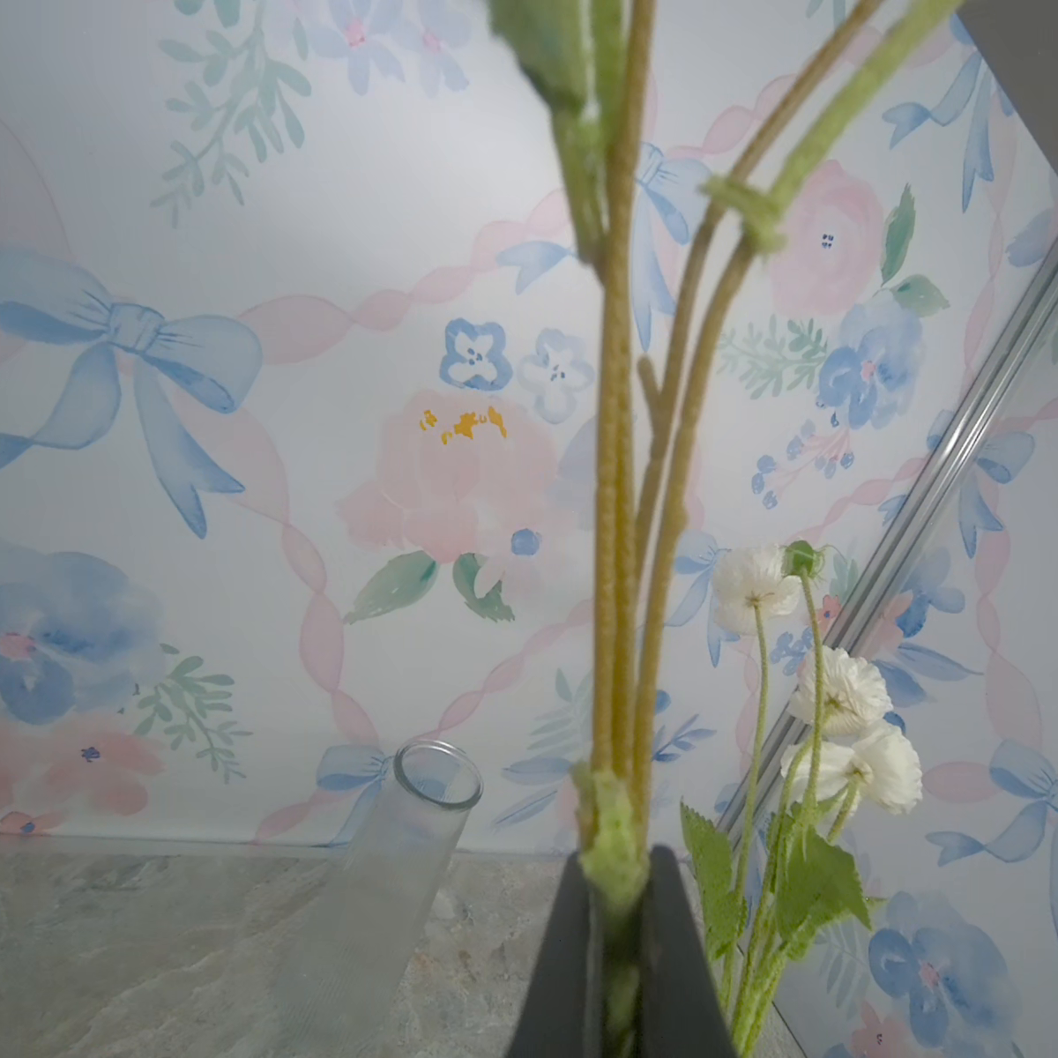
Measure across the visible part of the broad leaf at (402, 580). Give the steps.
Physical size ≈ 8.1 cm
Endpoints: (359, 620), (429, 557)
Size in the image = √((429 - 359)² + (620 - 557)²) = 94 px
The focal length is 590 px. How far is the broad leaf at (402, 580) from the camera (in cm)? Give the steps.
Distance = focal length × physical size / size in the image = 590 × 8.1 / 94 = 50.8 cm
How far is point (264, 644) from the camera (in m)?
0.502
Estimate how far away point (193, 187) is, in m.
0.380
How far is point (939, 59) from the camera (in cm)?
57.7
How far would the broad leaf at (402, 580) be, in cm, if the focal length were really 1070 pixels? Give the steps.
Distance = focal length × physical size / size in the image = 1070 × 8.1 / 94 = 92.2 cm
